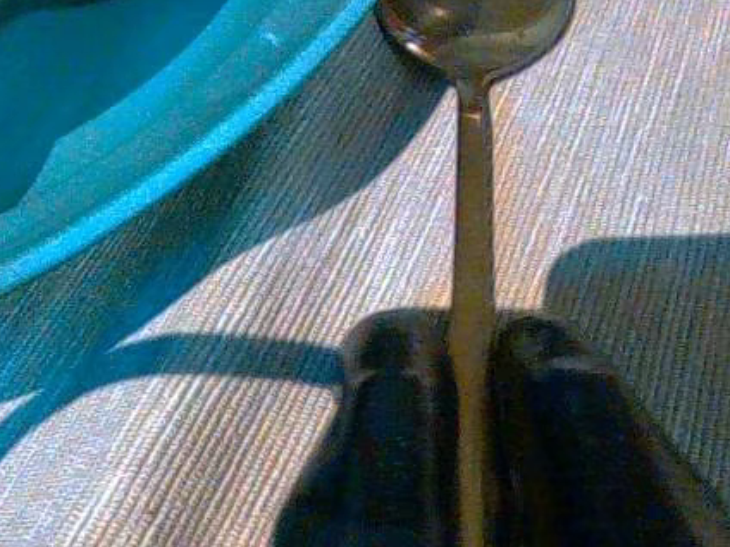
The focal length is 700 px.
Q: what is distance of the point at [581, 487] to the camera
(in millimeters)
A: The depth is 62 mm.
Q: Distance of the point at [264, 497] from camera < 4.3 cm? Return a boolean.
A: false
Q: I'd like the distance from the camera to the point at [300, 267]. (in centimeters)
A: Roughly 11.4 cm from the viewpoint.
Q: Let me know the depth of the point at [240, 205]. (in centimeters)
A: Looks like 12.0 cm.
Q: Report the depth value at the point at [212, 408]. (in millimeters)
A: Maybe 103 mm.
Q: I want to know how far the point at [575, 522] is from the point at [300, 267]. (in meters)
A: Straight line: 0.065 m.
